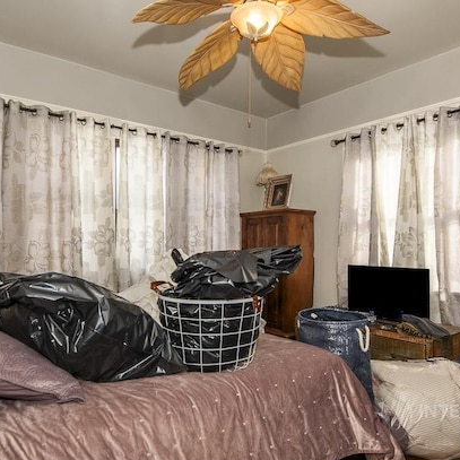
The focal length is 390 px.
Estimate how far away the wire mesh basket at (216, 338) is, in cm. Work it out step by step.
Edges: (159, 320), (262, 320)
Physical size ~ 35.5 cm
Size in pixels = 262 - 159 = 103 px
Depth = focal length * physical size / size in pixels = 390 * 35.5 / 103 = 134.4 cm
